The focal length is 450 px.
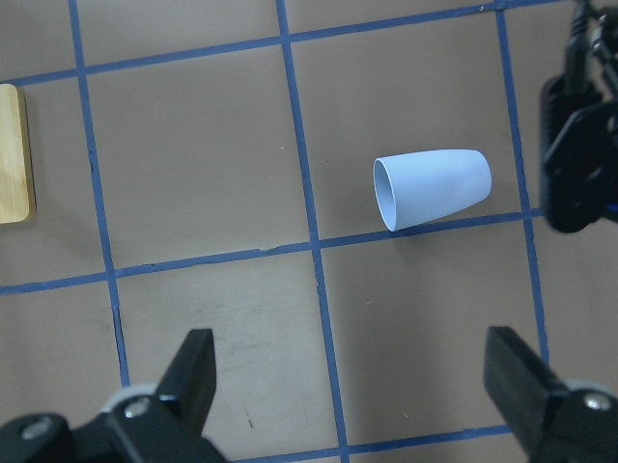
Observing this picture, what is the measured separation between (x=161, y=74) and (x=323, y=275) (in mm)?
295

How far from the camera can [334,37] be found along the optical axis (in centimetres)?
51.0

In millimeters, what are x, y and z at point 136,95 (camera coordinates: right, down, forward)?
(-207, -155, 517)

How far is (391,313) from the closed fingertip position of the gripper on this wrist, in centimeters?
36.4

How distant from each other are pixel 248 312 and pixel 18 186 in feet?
0.98

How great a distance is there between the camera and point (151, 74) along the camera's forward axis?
0.52 metres

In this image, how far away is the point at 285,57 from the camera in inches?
20.16

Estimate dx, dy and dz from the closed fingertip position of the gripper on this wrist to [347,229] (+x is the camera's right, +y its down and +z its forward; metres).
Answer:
(0.023, -0.039, 0.353)

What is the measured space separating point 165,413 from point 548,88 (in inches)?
11.54

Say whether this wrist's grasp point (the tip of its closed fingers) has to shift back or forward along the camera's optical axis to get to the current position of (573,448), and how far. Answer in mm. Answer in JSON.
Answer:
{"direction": "back", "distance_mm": 79}

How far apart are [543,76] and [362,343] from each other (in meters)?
0.36

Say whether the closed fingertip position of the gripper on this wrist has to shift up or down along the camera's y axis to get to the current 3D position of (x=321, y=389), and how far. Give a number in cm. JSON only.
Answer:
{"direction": "down", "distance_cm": 14.3}

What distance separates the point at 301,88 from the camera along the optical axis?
0.51 meters

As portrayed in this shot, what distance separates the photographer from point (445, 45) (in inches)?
19.94

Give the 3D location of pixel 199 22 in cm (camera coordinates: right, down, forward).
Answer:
(-13.4, -23.7, 51.4)

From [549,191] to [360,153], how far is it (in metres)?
0.26

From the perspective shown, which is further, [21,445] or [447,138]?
[447,138]

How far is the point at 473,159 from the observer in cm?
46.1

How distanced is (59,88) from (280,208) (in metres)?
0.29

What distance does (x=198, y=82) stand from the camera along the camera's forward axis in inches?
20.28

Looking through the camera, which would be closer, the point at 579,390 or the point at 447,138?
the point at 579,390

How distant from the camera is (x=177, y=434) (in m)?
0.09

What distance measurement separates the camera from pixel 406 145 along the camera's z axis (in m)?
0.51

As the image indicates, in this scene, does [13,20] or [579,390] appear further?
[13,20]

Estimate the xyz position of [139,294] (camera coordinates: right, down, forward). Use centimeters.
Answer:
(-20.4, 7.5, 52.0)
